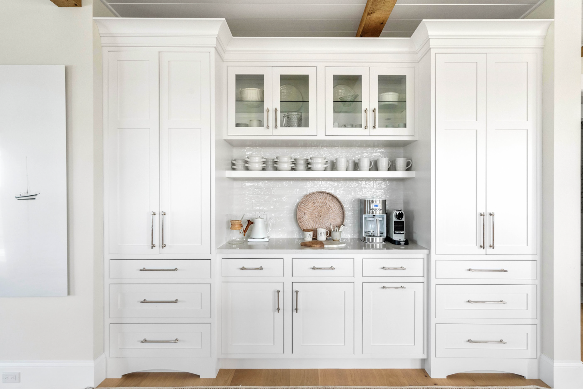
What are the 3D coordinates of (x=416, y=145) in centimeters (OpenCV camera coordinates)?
(98, -38, 265)

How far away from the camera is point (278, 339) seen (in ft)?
7.99

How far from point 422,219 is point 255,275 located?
131cm

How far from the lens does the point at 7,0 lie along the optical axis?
7.33 feet

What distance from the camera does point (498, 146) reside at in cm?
232

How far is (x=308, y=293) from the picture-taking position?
2438 millimetres

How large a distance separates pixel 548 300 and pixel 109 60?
342 centimetres

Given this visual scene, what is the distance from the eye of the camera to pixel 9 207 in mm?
2223

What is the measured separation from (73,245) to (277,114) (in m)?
1.67

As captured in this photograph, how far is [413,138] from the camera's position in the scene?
8.52 ft

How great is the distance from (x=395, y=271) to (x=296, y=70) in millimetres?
1669

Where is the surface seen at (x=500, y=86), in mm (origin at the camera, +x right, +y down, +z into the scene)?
(1448, -753, 2316)

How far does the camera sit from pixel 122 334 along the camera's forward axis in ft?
7.84

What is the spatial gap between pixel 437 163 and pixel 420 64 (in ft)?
2.57

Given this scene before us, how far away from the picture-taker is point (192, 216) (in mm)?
2366

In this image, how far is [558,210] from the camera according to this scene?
2.23m

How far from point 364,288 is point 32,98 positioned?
255cm

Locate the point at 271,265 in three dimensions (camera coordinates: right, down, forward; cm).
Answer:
(-14, 51, 244)
